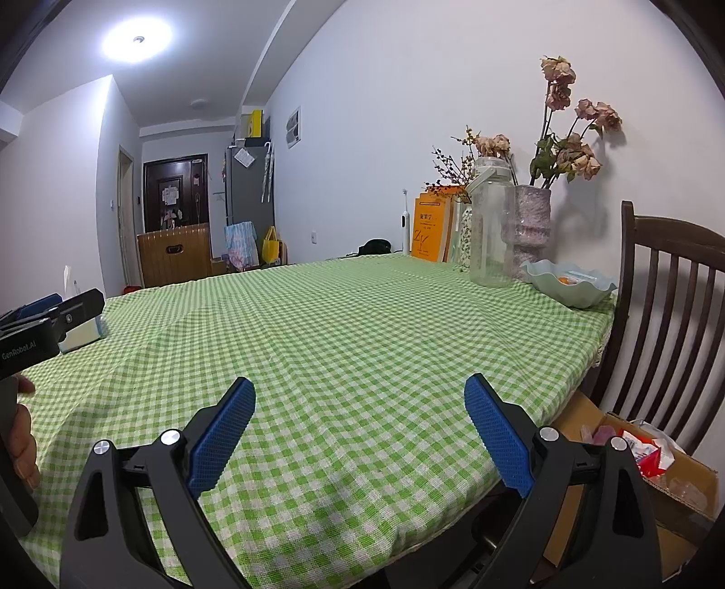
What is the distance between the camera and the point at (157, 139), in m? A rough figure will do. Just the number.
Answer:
3.1
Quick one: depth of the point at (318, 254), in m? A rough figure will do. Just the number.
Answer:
2.1
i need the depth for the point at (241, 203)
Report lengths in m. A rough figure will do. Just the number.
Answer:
2.8
